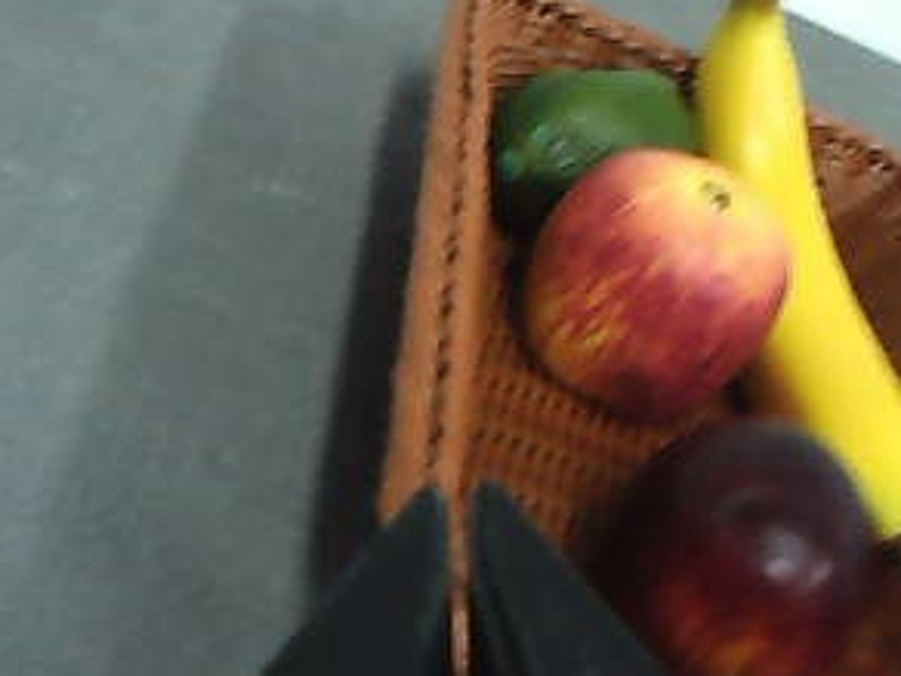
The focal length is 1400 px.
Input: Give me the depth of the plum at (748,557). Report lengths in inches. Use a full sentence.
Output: Seen from the camera, the plum at (748,557) lies at a depth of 11.7 inches.
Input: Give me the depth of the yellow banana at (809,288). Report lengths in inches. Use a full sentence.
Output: Seen from the camera, the yellow banana at (809,288) lies at a depth of 16.5 inches.
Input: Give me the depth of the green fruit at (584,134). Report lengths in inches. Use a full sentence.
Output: Seen from the camera, the green fruit at (584,134) lies at a depth of 16.6 inches.
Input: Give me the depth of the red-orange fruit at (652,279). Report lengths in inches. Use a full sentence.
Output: Seen from the camera, the red-orange fruit at (652,279) lies at a depth of 14.3 inches.
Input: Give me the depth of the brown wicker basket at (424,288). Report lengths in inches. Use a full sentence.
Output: Seen from the camera, the brown wicker basket at (424,288) lies at a depth of 12.5 inches.
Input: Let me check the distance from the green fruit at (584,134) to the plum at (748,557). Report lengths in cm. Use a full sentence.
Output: Measured in 3D, the distance from the green fruit at (584,134) to the plum at (748,557) is 15.7 centimeters.
